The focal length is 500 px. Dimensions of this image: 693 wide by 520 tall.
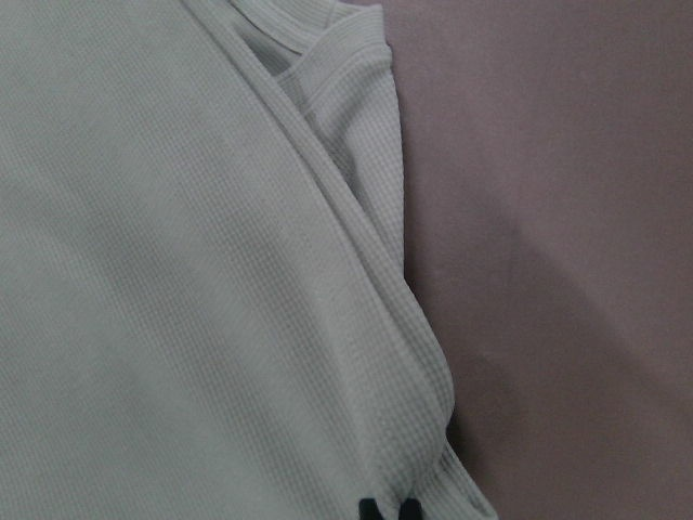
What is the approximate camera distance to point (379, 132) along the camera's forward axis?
0.19 meters

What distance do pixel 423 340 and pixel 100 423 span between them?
0.14 m

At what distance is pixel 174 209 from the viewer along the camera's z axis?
20.2 centimetres

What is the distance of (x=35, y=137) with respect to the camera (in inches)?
8.88

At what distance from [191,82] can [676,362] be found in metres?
0.21

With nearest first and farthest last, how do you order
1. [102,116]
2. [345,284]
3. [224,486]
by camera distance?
[345,284] → [224,486] → [102,116]

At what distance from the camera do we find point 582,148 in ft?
0.60

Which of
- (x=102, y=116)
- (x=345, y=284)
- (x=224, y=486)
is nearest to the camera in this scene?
(x=345, y=284)

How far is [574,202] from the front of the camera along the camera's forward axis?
7.11 inches

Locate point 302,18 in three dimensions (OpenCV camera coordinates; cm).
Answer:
(-1.9, -9.9, 20.7)

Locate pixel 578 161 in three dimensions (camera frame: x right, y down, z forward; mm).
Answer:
(84, -35, 182)

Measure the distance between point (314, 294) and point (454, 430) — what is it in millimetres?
71

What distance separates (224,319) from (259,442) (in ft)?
0.15

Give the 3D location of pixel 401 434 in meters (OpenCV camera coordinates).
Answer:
(0.016, 0.052, 0.147)

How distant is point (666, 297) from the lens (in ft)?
0.56

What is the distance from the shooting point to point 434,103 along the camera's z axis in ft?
0.64

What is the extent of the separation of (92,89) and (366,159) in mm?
129

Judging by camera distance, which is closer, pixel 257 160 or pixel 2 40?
pixel 257 160

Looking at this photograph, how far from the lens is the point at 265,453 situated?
0.18 m

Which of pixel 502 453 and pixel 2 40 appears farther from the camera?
pixel 2 40

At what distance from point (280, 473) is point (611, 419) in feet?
0.38

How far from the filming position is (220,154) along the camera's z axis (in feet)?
0.66
